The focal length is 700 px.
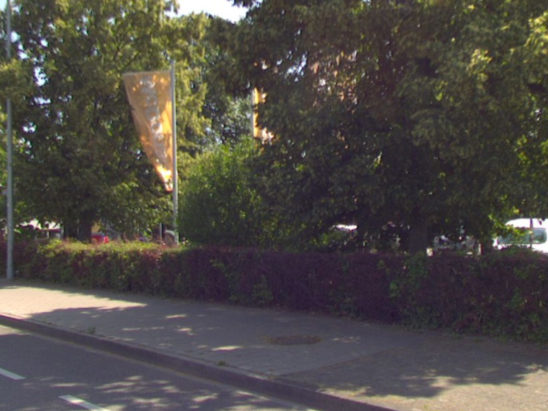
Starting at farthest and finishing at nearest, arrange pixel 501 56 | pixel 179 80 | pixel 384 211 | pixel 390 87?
pixel 179 80, pixel 384 211, pixel 390 87, pixel 501 56

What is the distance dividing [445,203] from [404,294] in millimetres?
2144

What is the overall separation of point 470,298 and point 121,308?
246 inches

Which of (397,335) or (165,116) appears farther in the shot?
(165,116)

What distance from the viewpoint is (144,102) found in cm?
2054

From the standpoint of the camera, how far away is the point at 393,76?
39.6 ft

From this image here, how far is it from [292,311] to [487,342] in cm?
352

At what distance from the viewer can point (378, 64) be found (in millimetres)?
10055

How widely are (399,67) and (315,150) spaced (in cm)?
188

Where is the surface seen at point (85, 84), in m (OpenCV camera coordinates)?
(-5.67, -3.52, 20.96)

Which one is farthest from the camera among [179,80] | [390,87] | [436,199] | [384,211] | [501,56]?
[179,80]

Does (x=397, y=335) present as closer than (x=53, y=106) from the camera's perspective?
Yes

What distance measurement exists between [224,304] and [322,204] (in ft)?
8.28

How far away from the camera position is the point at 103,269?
50.3 ft

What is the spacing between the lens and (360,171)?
34.2 feet

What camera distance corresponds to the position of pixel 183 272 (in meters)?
13.0

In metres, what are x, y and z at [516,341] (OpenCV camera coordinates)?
(2.73, 1.50, 8.05)

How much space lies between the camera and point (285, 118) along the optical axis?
33.5ft

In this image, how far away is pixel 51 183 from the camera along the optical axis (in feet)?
60.9

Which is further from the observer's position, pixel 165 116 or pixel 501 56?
pixel 165 116

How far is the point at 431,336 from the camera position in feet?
28.7

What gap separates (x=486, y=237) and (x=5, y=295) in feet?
34.1

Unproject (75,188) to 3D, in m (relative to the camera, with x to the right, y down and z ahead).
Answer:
(-5.83, -0.48, 20.43)
